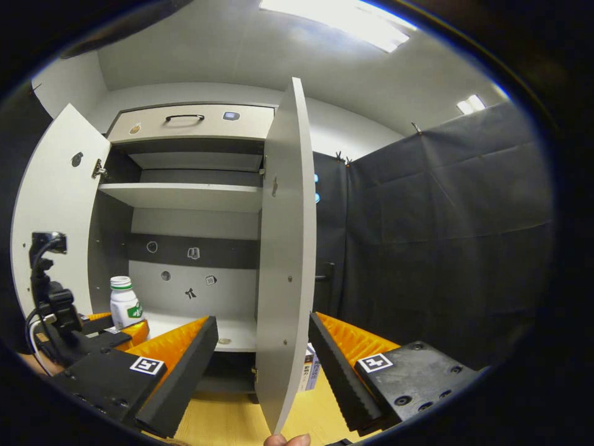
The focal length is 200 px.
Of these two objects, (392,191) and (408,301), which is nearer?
(408,301)

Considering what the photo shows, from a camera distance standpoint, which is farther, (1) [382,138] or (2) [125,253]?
(1) [382,138]

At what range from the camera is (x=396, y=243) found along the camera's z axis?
1.012m

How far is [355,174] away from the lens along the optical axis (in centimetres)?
142.2

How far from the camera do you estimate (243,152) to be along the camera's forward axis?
1.854 feet

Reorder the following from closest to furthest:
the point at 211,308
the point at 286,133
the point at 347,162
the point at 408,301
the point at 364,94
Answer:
the point at 286,133, the point at 211,308, the point at 408,301, the point at 347,162, the point at 364,94

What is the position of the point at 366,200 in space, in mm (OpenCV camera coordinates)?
(473, -170, 1277)

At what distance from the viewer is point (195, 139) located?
1.465 feet

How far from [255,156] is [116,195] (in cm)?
48.1

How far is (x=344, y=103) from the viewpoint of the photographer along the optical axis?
234.7cm

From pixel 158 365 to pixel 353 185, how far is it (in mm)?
1506

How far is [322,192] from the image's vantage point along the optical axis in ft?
4.448

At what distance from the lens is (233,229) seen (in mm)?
728

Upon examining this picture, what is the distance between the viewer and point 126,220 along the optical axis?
0.531m

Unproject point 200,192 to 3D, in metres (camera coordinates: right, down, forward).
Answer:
(-0.255, -0.094, 0.482)

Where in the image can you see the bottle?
(124, 302)

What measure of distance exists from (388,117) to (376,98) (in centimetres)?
50.4

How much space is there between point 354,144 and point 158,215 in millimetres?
2285
